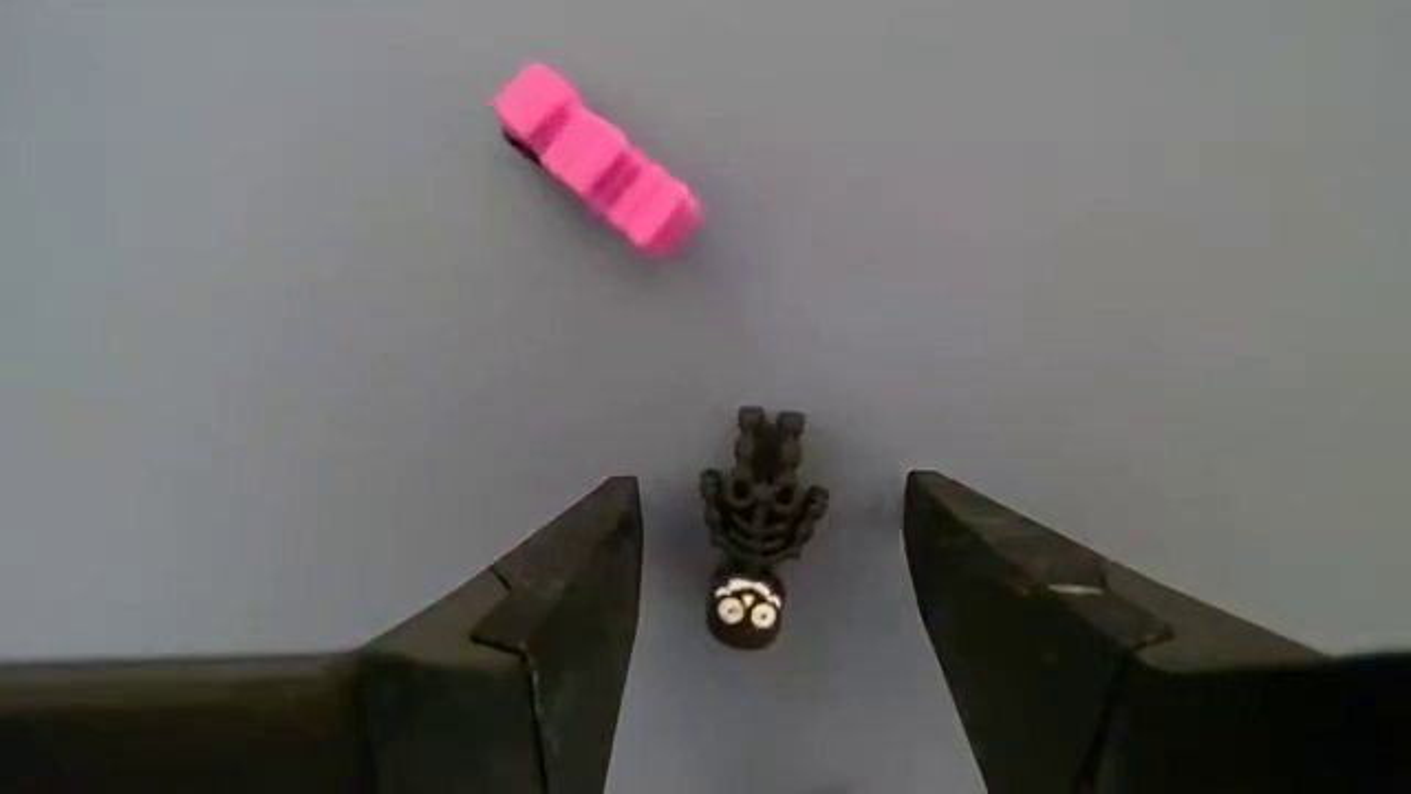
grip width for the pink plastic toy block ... 0.4 inches
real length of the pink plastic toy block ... 1.4 inches
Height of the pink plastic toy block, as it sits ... 0.6 inches
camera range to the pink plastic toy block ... 4.0 inches
